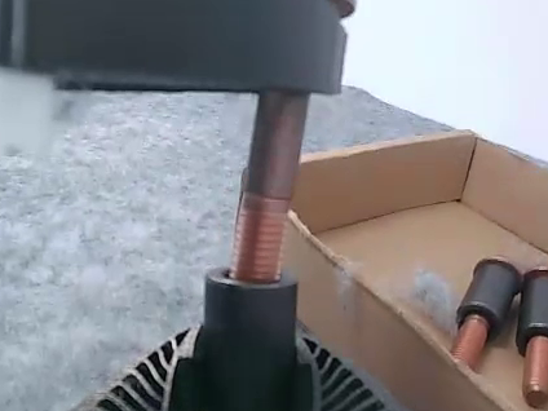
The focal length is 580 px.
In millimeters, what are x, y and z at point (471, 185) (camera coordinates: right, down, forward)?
(106, -11, 314)

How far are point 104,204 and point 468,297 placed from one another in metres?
0.166

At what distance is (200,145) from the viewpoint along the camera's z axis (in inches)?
13.64

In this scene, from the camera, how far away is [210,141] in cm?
35.4

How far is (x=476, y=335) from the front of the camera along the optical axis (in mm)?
208

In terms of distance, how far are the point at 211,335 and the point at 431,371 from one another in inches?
3.05

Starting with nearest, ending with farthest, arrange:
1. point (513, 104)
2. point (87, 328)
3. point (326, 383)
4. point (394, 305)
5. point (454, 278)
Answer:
point (326, 383), point (394, 305), point (87, 328), point (454, 278), point (513, 104)

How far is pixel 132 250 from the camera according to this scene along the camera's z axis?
245 millimetres

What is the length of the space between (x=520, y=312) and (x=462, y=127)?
0.777 feet

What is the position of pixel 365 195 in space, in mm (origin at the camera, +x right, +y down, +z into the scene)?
(43, -5, 275)

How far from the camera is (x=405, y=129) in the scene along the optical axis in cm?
41.9

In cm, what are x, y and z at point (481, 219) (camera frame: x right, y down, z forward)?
(10.9, 0.7, 30.5)

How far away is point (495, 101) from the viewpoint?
41.8 centimetres

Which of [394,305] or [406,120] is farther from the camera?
[406,120]

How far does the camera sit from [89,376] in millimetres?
181

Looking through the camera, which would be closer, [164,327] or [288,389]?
[288,389]

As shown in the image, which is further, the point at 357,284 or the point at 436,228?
the point at 436,228

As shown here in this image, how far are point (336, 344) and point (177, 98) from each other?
0.264 metres

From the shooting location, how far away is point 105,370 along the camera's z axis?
18.4cm

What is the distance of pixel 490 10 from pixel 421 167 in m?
0.177

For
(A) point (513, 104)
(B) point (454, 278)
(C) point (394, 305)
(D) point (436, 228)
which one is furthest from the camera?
(A) point (513, 104)

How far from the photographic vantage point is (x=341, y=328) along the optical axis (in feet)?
0.626

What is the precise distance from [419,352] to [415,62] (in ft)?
1.081
